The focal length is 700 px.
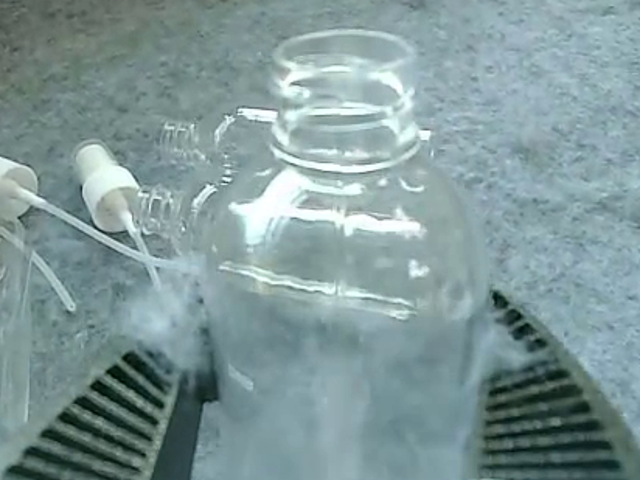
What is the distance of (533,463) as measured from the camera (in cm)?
8.8

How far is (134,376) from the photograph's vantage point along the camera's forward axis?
96 millimetres

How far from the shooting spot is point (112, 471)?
0.272 feet

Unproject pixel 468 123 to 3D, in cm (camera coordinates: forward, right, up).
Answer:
(33.6, 6.9, 5.5)

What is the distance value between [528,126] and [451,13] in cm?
11.2

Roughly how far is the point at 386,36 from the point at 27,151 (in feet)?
0.630

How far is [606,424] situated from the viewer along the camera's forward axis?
0.090 m

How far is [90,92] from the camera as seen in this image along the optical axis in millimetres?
346

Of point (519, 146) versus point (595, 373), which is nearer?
point (595, 373)

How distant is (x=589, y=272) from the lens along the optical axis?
27.4cm

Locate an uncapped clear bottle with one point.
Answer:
(345, 222)

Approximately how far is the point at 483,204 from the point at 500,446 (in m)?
0.215

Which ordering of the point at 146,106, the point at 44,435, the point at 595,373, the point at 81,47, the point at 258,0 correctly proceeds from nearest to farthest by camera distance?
the point at 44,435 → the point at 595,373 → the point at 146,106 → the point at 81,47 → the point at 258,0

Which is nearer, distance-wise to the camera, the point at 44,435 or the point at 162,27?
the point at 44,435

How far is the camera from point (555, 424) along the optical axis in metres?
0.092

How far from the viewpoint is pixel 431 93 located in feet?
1.159

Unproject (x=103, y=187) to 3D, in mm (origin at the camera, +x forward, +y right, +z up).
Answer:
(268, -85, 21)

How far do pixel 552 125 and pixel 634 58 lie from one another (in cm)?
8.2
